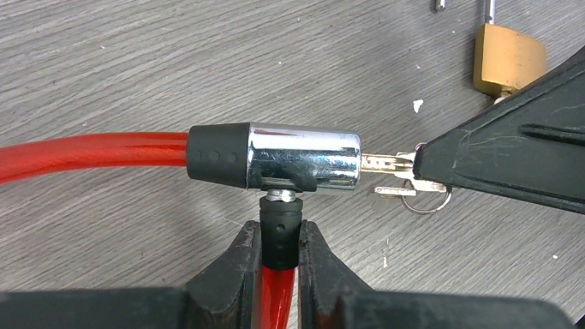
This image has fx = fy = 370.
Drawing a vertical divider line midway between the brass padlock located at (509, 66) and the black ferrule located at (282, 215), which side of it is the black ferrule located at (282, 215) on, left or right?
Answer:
left
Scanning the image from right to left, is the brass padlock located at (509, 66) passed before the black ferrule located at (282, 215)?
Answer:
yes
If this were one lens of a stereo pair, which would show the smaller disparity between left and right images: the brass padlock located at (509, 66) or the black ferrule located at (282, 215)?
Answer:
the brass padlock
